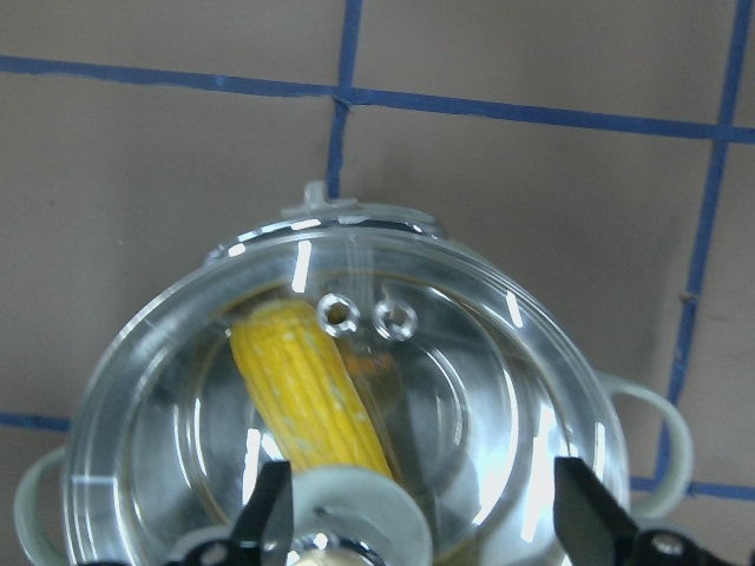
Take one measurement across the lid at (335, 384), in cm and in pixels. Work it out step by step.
Real size ≈ 21.4 cm
Edge pixels: (91, 384), (597, 384)
Size in the image = 597 - 91 = 506 px
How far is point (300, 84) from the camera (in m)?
0.351
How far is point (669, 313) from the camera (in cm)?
36.8
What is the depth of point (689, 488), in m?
0.384
